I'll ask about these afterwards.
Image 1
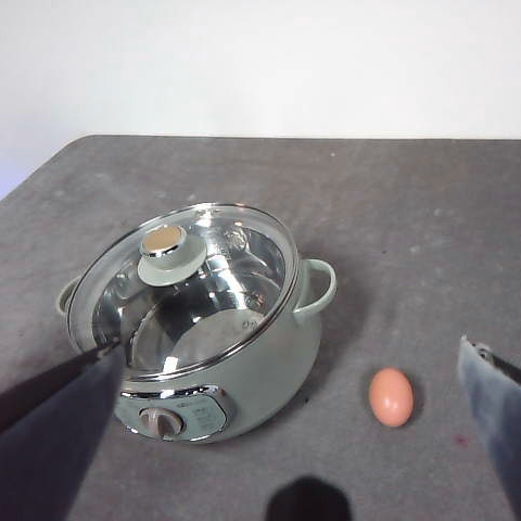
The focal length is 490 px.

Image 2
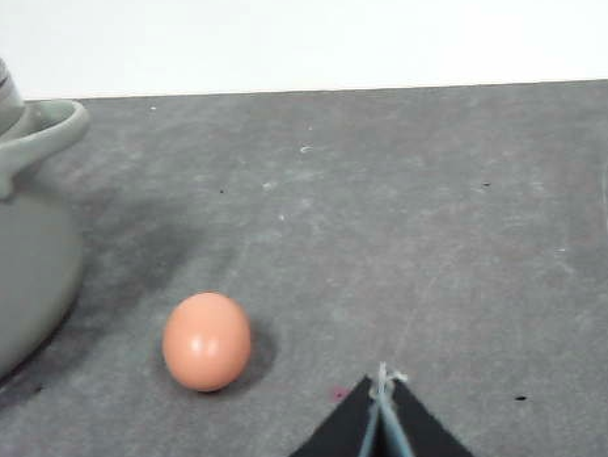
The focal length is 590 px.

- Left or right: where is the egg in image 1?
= right
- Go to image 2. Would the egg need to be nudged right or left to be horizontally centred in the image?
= right
